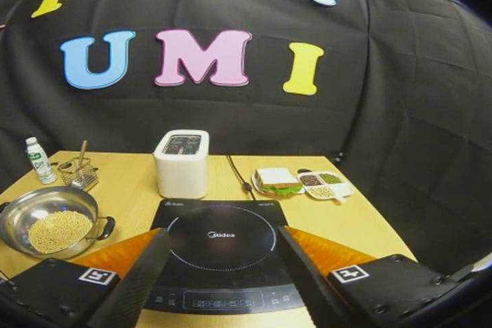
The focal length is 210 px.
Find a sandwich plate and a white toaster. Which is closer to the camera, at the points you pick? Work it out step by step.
Sandwich plate: pixel (276, 181), depth ≈ 51.3 cm
White toaster: pixel (181, 163), depth ≈ 44.0 cm
Comparison: 44.0 < 51.3
Closer to the camera: white toaster
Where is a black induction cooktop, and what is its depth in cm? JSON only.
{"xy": [221, 240], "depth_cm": 33.6}
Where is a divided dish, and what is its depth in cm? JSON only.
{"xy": [326, 185], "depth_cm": 55.4}
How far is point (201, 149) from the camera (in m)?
0.485
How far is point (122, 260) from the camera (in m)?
0.089
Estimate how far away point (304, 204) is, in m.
0.484
